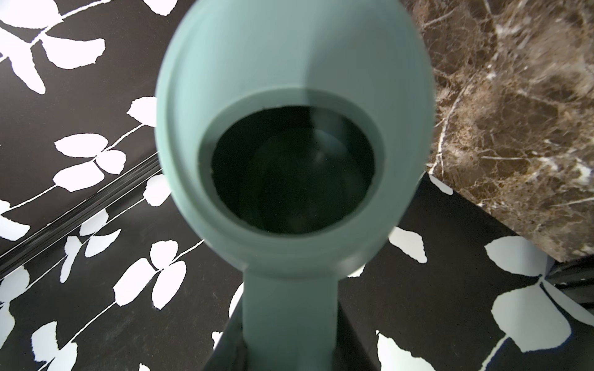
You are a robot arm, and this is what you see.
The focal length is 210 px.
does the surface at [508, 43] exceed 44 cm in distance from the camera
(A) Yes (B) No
(B) No
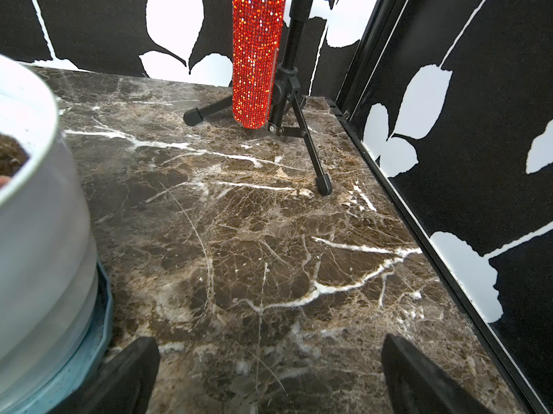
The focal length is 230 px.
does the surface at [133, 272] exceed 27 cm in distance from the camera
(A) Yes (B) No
(B) No
